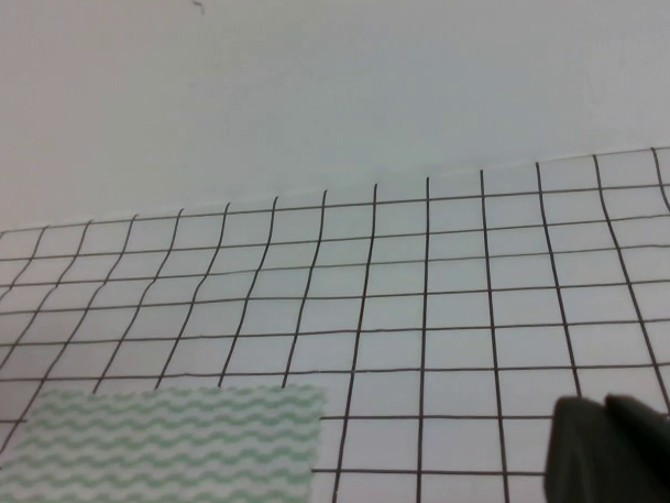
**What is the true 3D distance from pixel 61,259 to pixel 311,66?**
around 320 mm

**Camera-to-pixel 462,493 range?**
around 385 mm

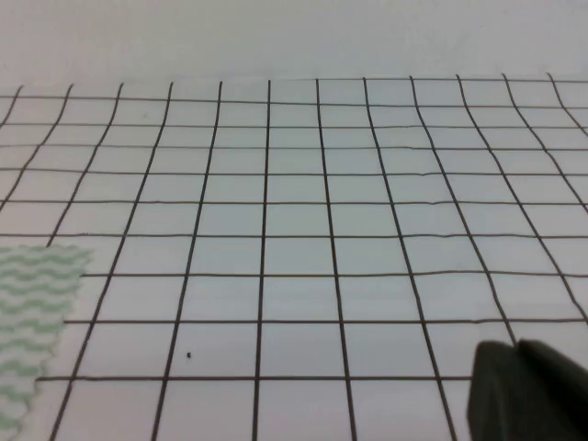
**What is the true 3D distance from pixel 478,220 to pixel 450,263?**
around 59 mm

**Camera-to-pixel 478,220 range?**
around 427 mm

